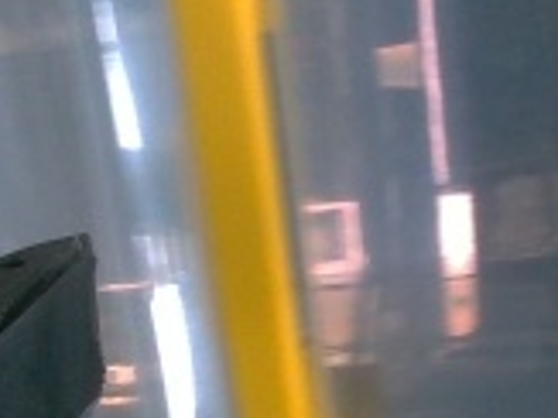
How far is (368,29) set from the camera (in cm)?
11.8

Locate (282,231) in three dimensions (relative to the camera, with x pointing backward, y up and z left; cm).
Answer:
(-12.7, -0.4, -0.1)

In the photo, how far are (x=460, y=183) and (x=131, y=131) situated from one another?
0.176 feet

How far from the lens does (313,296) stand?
132 mm

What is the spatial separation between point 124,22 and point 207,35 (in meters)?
0.012

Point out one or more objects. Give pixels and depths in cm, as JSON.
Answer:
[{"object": "yellow divider post", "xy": [234, 169], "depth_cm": 12.2}]

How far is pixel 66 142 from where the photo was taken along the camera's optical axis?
0.128 m

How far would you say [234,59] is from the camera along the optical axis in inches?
4.60

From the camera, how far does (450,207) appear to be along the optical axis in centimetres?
12.4

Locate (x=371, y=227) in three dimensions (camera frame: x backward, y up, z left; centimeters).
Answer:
(-12.7, -0.3, -1.6)

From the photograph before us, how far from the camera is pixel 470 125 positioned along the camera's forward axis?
0.120 meters

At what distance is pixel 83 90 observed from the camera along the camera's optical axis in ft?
0.368

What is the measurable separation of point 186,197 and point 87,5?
0.107 ft

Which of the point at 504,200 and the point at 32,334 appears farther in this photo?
the point at 504,200

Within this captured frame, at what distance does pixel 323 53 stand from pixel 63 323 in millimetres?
60

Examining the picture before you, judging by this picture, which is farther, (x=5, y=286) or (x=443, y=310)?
(x=443, y=310)

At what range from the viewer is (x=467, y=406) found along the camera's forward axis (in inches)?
5.23

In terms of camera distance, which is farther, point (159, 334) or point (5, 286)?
point (159, 334)
